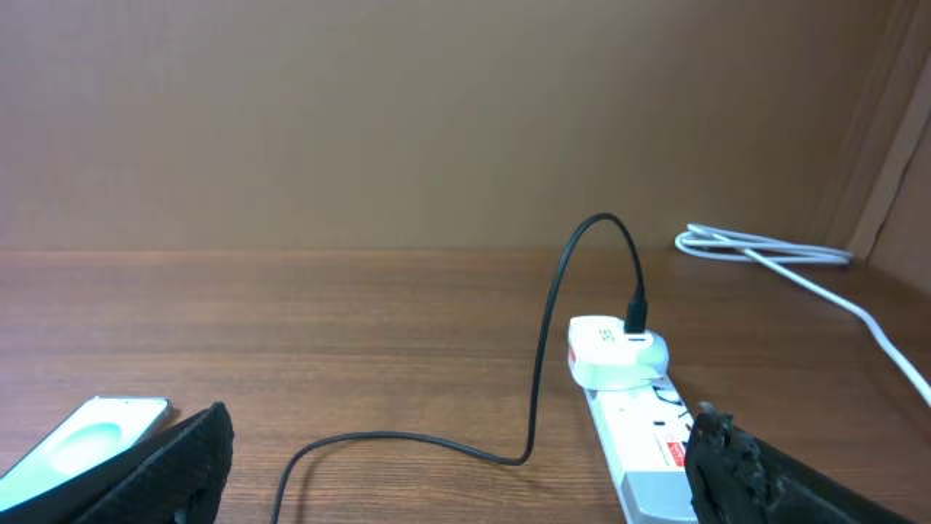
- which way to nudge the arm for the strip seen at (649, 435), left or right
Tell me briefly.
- Confirmed: right.
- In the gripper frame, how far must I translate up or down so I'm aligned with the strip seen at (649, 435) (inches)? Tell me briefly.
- Roughly 6.4 inches down.
